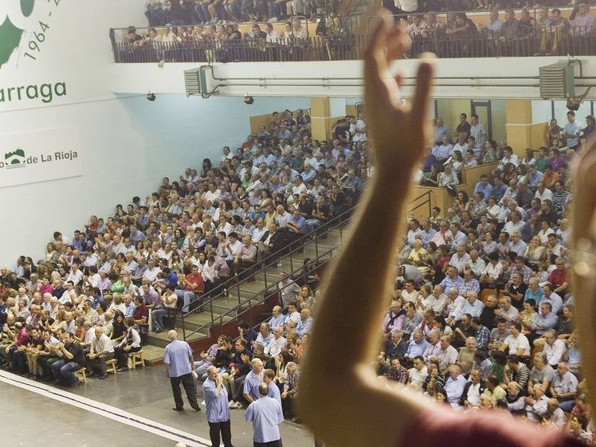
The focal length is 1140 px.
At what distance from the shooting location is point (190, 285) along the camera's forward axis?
20749mm

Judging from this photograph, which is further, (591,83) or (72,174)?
(72,174)

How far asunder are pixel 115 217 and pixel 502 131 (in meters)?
8.89

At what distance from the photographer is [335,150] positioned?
23.4 metres

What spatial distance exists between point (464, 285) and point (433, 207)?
3933 mm

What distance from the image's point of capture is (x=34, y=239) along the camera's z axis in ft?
83.3

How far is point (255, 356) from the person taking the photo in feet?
54.1

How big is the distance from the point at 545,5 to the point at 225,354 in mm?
7702

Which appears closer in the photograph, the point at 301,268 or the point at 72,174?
the point at 301,268

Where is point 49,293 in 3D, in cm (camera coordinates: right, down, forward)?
(-457, 130, 2128)

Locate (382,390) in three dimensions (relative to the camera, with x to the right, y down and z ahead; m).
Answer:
(0.07, 0.14, 0.95)

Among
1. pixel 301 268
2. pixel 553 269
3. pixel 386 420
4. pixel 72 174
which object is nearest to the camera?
pixel 386 420

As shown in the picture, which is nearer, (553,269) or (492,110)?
(553,269)

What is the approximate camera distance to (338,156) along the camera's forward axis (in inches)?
910

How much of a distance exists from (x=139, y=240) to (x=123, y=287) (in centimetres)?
246

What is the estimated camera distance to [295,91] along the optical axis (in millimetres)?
21802

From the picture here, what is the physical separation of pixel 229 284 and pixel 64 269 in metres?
4.06

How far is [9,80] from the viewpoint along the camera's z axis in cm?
2493

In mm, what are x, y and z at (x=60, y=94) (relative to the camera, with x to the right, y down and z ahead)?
(-5241, -2856, 25726)

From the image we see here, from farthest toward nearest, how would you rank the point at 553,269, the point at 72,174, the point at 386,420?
the point at 72,174, the point at 553,269, the point at 386,420

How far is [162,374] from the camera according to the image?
1886 centimetres

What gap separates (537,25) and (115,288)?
9047 millimetres

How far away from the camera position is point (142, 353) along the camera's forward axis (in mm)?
19762
